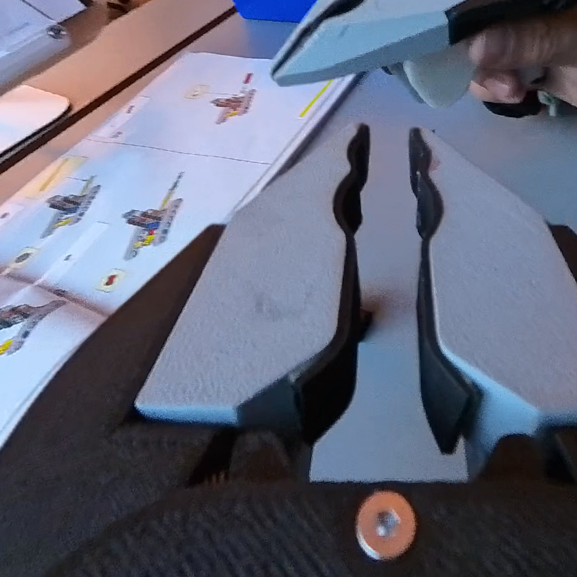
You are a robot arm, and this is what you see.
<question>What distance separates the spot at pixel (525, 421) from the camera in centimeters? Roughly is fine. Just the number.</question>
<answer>6</answer>
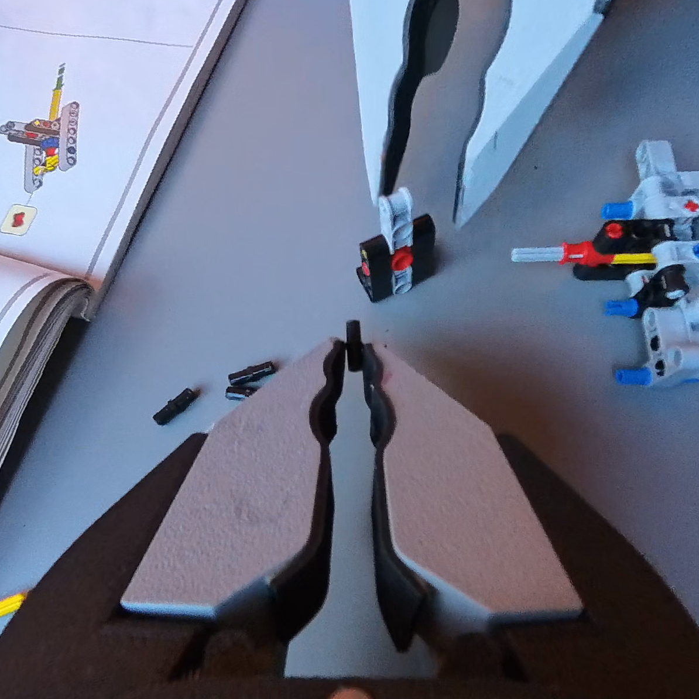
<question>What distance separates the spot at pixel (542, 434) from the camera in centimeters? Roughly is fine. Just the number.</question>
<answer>15</answer>
